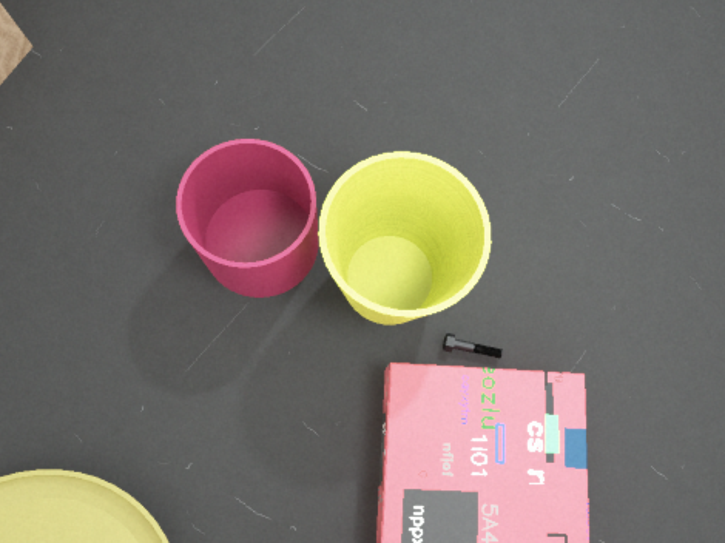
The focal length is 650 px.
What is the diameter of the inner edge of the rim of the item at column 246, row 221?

Approximately 6.2 cm

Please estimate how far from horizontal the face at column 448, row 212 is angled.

Approximately 82°

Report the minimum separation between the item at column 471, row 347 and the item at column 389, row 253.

Approximately 1.8 cm

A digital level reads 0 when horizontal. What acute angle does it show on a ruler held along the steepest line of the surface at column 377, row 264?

Approximately 0°

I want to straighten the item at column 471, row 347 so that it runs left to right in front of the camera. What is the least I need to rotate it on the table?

Approximately 12°

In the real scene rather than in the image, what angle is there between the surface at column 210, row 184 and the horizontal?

Approximately 90°

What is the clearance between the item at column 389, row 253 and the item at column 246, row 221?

Approximately 0.8 cm

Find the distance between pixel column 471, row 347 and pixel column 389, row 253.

Approximately 7.3 cm

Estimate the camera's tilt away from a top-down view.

Approximately 15°

